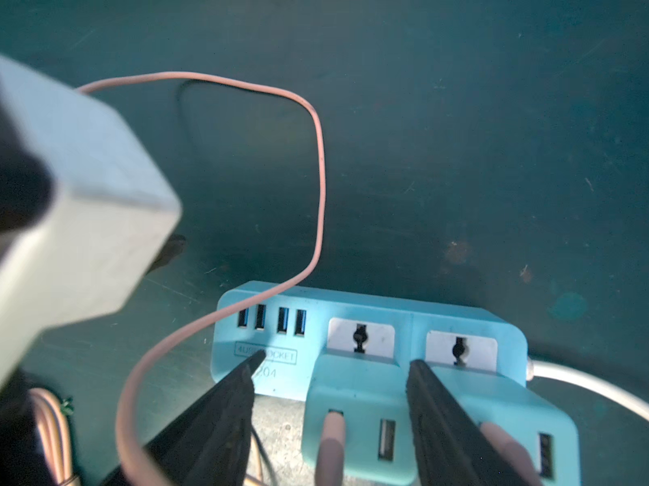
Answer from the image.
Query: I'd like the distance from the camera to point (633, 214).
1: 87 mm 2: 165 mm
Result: 2: 165 mm
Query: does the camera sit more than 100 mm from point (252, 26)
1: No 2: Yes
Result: 2: Yes
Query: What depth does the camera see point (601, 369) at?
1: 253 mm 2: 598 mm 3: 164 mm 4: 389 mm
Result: 3: 164 mm
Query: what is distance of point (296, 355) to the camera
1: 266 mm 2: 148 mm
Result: 2: 148 mm
